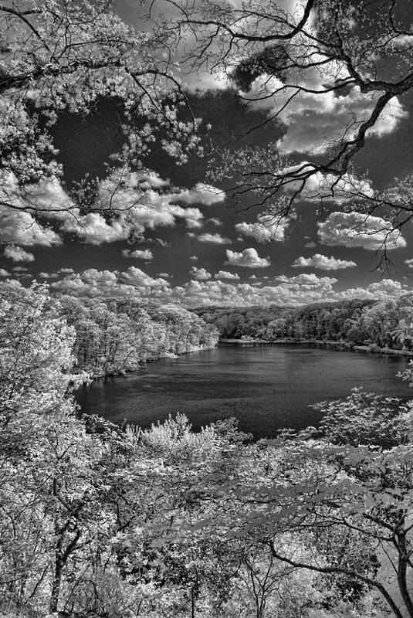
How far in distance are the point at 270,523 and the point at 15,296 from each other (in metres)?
15.5

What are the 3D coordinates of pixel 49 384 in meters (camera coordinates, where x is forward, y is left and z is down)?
(10.84, 5.20, 2.50)

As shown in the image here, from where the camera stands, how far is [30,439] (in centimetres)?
757

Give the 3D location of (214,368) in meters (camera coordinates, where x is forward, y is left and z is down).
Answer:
(48.69, -1.26, 8.91)

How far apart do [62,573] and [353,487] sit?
220 inches

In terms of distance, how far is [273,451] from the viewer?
947 centimetres

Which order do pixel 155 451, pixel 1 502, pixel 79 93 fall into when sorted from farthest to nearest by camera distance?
pixel 155 451 → pixel 1 502 → pixel 79 93

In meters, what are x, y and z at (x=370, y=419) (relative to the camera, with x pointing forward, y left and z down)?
(11.82, -5.91, 4.00)

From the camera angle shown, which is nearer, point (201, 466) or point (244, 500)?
point (244, 500)

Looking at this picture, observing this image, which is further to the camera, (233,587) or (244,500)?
(233,587)

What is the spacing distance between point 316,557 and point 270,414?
16.0 meters

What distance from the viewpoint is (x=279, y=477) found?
18.2 ft

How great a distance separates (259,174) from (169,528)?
5.38m

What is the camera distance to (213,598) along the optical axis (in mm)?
6914

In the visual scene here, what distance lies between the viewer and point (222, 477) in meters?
5.86

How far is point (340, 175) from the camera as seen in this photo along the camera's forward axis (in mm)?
3490

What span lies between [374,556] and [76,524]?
24.6 feet

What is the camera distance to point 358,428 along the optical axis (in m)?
11.4

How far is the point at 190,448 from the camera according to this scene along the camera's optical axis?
1216cm

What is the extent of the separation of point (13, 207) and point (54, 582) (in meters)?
5.73

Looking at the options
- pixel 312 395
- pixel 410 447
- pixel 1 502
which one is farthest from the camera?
pixel 312 395

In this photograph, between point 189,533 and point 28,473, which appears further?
point 28,473

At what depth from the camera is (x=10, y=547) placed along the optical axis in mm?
4605
